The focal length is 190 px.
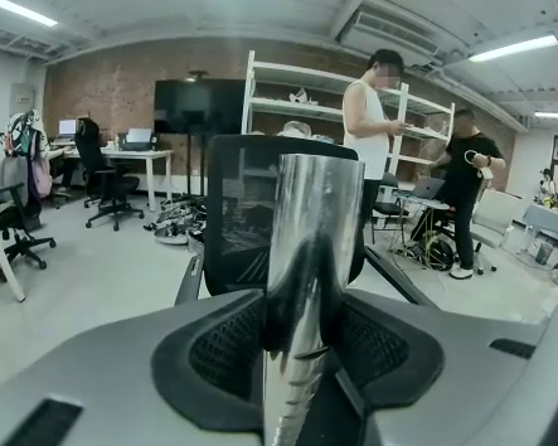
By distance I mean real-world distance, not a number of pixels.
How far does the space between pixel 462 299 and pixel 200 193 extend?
3442mm

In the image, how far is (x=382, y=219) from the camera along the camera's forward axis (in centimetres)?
265.6

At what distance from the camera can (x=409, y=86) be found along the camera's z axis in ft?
8.091

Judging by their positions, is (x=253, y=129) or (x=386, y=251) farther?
(x=253, y=129)

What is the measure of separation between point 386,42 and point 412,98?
3.053ft

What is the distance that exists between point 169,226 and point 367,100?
2.105m

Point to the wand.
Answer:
(310, 282)

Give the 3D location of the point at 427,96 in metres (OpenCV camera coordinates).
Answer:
(2.809, -2.348, 2.521)

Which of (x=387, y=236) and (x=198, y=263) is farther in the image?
(x=387, y=236)

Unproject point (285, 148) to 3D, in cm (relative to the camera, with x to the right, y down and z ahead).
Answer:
(1.8, -23.6, 57.2)

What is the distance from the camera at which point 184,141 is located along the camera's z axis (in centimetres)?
268.5

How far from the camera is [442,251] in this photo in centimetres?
168.7

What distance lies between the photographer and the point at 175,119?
7.324ft

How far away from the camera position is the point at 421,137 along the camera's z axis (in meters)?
2.695

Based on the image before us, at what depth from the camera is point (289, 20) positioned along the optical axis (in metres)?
1.979

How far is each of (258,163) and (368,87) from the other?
1.108 m

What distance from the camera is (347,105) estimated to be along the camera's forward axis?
1068mm

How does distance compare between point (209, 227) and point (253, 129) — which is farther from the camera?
point (253, 129)
